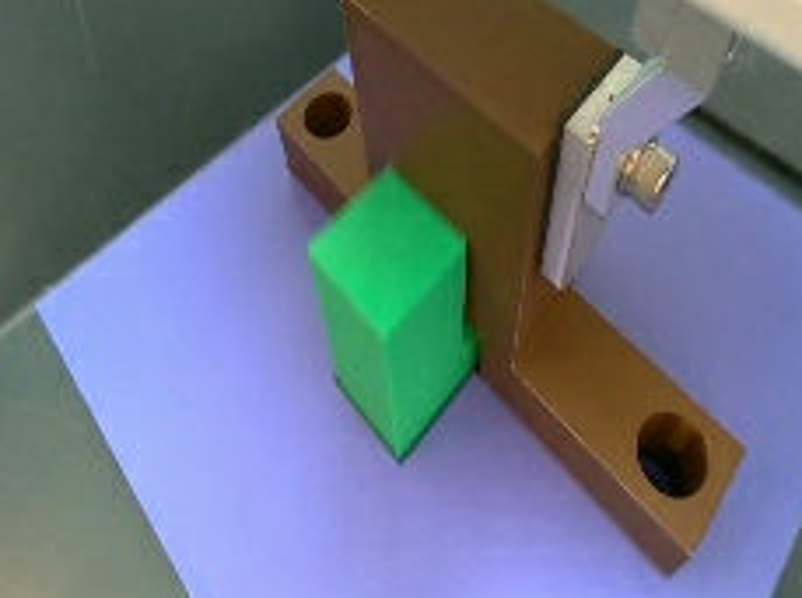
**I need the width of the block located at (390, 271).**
3.8 centimetres

